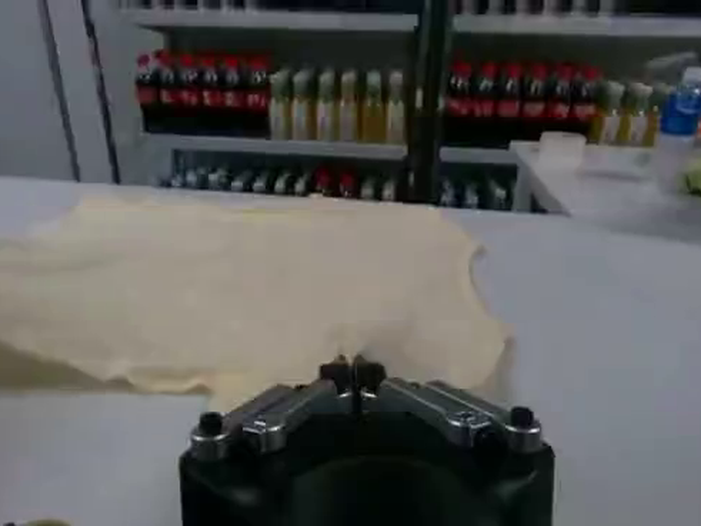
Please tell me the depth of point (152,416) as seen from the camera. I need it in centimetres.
approx. 32.2 centimetres

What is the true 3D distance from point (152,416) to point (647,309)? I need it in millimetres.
approx. 473 millimetres

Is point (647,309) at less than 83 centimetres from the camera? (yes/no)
yes

